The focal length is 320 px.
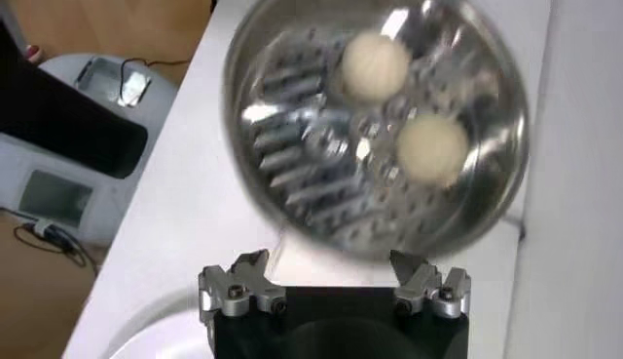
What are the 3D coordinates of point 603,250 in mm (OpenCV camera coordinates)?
(456, 109, 501)

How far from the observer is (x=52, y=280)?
3.469 feet

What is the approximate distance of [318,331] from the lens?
13.1 centimetres

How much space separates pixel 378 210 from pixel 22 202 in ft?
3.38

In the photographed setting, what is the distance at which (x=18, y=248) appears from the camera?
1060 mm

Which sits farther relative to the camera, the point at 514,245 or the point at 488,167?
the point at 514,245

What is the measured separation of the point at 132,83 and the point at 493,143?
3.516 feet

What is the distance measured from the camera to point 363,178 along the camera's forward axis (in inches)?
13.74

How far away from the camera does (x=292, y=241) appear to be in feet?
0.88

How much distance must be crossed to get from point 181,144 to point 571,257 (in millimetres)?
622

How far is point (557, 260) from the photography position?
1.603ft

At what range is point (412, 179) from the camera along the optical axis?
0.35m

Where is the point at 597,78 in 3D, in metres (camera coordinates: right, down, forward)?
(0.458, -0.166, 0.514)

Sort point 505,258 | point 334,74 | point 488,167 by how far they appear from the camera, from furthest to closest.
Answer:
point 505,258 > point 334,74 > point 488,167

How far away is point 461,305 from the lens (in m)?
0.15

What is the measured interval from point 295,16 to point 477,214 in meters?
0.28

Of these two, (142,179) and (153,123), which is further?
(153,123)

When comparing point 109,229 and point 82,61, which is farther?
point 82,61

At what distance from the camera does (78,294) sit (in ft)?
3.48

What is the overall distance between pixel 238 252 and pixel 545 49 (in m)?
0.68

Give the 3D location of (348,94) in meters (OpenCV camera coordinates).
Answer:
(0.039, -0.099, 0.364)

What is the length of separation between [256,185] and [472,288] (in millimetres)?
408

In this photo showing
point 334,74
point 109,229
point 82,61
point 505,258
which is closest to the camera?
point 334,74
